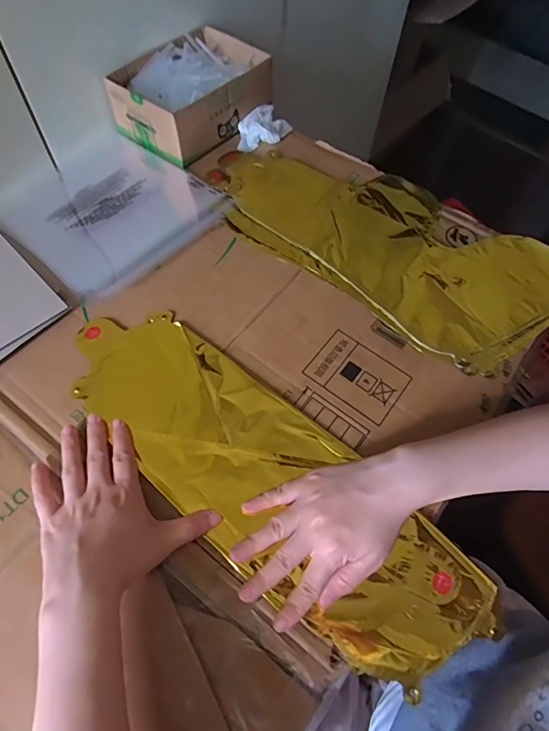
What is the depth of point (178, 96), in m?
0.561
